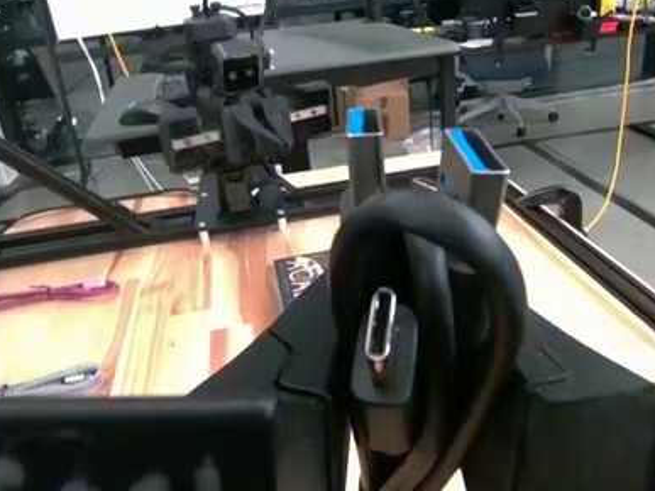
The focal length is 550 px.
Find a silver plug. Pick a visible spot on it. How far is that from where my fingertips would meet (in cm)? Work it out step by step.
Where the fingertips would meet: at (396, 279), depth: about 10.9 cm
Silver plug: at (378, 329), depth: about 7.5 cm
Forward = object depth - fingertip depth = 7.5 - 10.9 = -3.4 cm
Right of the fingertips: about -0.6 cm
Down from the fingertips: about 0.1 cm
Total distance = sqrt(forward^2 + right^2 + down^2) = sqrt((-3.4)^2 + (-0.6)^2 + 0.1^2) = 3.5 cm
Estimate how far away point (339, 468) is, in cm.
7.3
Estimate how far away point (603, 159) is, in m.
2.926
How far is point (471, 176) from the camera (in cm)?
8.9
